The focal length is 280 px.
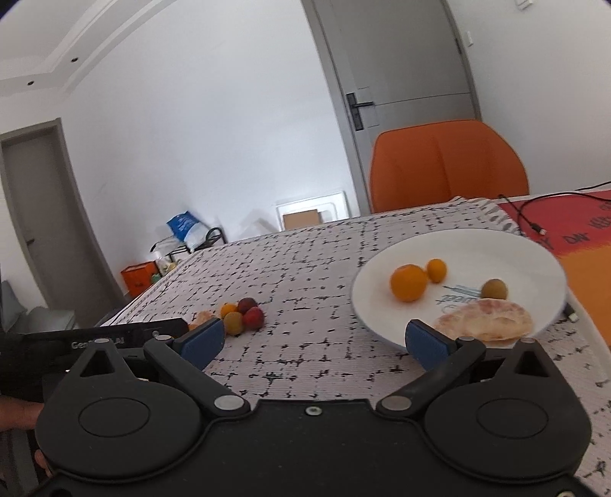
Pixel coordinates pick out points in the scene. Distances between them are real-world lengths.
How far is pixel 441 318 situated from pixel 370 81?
1.613m

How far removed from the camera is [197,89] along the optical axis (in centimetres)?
160.3

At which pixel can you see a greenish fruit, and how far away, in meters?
(493,289), 0.212 meters

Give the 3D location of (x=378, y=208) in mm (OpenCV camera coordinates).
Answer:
(160, -109, 697)

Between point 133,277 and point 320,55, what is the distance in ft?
7.674

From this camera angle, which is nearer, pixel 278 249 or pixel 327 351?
pixel 327 351

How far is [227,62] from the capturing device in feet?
4.901

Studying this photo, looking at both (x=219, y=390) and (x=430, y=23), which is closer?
(x=219, y=390)

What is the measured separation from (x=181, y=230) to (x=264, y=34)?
1.430m

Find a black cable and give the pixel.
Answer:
[527,214]

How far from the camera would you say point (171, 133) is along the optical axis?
5.809 feet

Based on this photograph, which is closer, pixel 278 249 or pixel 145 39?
pixel 278 249

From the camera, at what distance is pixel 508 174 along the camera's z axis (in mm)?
629

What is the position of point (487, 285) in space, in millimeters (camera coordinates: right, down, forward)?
(155, 29, 219)

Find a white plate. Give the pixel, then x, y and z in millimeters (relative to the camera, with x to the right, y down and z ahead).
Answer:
(516, 249), at (212, -4, 245)

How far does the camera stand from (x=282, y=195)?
1.828m

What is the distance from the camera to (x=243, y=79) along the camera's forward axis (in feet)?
5.039

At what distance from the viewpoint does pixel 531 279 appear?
0.212 meters

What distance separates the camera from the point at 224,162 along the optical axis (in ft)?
5.930

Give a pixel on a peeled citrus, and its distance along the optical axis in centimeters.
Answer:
(485,319), 18.9 centimeters

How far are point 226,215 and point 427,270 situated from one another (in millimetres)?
1877
